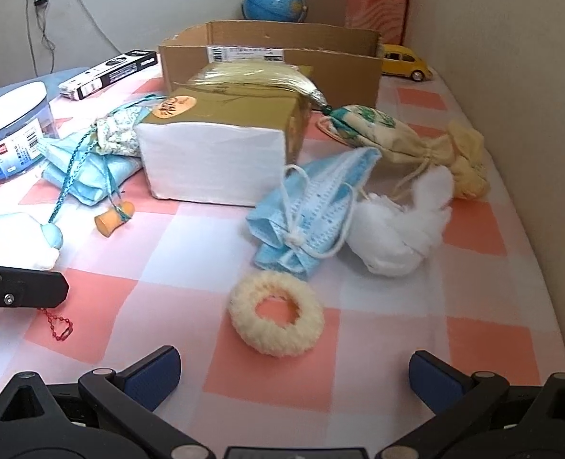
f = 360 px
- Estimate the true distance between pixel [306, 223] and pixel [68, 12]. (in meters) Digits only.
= 1.682
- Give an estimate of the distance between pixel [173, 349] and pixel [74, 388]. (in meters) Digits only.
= 0.054
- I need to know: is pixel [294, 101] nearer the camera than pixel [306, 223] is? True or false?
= False.
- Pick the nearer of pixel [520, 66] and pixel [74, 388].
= pixel [74, 388]
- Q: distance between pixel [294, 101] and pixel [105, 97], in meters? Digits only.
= 0.328
